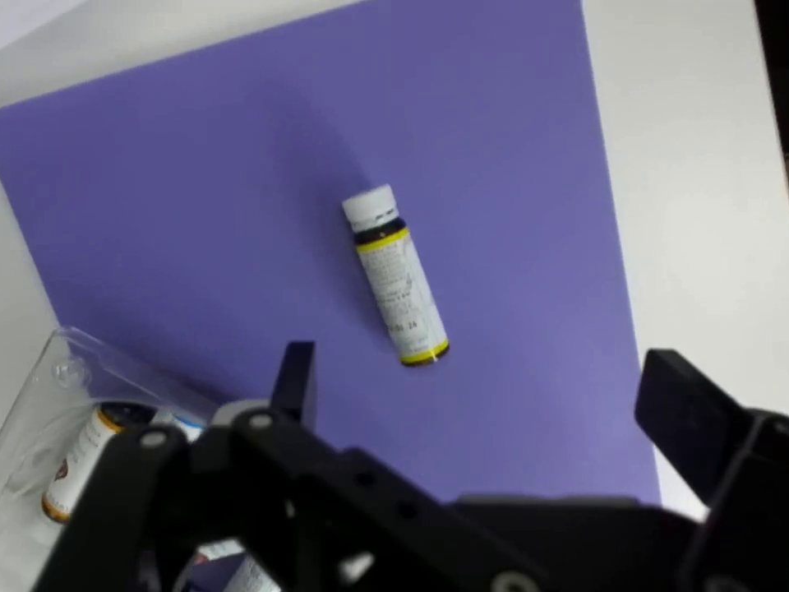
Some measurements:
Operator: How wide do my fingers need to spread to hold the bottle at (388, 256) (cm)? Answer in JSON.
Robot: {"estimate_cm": 2.3}
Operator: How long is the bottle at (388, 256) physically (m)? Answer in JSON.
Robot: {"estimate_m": 0.078}
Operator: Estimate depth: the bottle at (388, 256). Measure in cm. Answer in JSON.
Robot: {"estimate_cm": 25.0}
